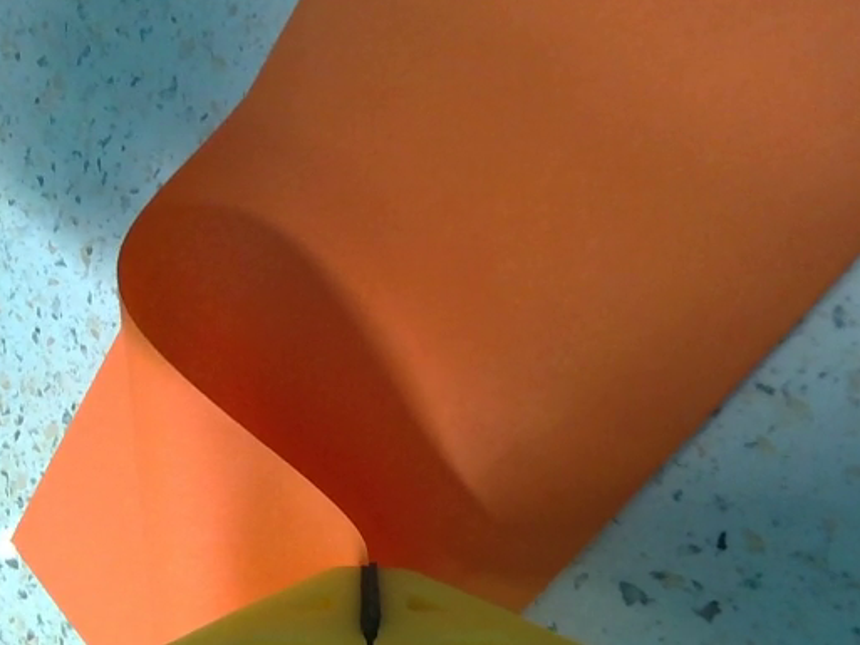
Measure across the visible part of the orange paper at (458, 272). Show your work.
Real span ≈ 9.5 cm
Opposite edges: (255, 83), (662, 462)
Span in the image = √((662 − 255)² + (462 − 83)²) = 556 px
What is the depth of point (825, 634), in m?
0.084
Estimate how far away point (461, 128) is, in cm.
10.3
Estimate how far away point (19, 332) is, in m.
0.154
